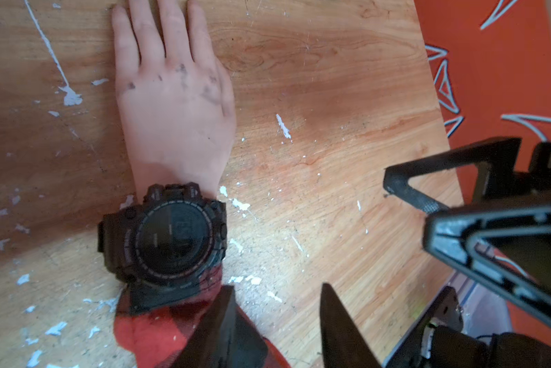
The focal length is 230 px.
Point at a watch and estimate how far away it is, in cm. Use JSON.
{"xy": [163, 238], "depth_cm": 12.6}
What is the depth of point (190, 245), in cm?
13.2
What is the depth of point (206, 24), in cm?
21.8
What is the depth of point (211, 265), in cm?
13.6
